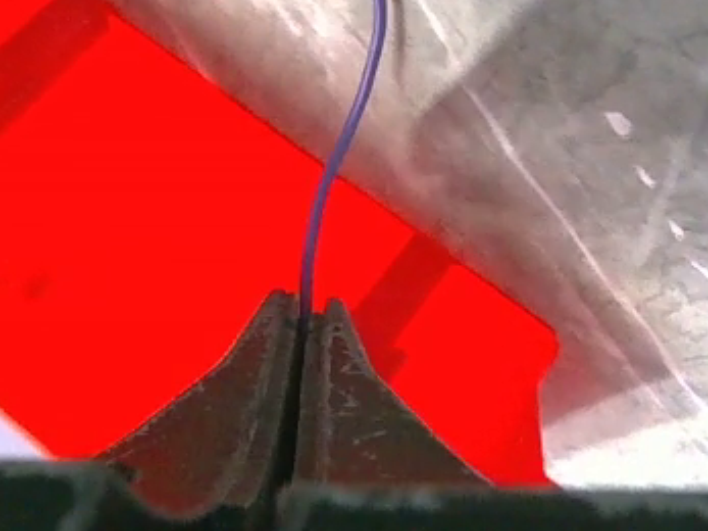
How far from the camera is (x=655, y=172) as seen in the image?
0.397ft

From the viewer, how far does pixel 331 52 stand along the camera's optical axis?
0.150 m

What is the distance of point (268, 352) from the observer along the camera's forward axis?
0.368 ft

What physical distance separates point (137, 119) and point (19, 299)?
4.4 cm

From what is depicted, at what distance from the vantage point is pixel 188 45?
0.183 metres

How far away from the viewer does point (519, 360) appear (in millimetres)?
175

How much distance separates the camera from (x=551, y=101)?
0.123 metres

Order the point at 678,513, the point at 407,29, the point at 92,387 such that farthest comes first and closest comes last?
the point at 92,387, the point at 407,29, the point at 678,513

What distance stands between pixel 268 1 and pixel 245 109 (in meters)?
0.041

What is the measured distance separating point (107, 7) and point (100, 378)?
0.083 m

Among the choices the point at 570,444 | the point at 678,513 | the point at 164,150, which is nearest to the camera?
the point at 678,513

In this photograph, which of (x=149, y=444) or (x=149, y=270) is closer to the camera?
(x=149, y=444)

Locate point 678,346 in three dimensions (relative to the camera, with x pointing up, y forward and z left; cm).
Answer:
(-1.4, 15.5, -5.6)

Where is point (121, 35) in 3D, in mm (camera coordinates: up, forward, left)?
(50, 187, 50)

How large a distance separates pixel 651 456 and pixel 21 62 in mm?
161

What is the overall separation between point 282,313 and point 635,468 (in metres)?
0.121

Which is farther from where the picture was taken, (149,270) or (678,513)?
(149,270)

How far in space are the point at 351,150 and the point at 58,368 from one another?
0.068 m

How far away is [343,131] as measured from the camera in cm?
15.7

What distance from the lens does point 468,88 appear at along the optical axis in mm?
133

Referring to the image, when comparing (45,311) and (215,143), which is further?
(215,143)

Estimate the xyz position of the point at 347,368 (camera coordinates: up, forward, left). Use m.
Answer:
(-0.012, 0.108, 0.001)

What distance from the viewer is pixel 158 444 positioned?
3.32 inches
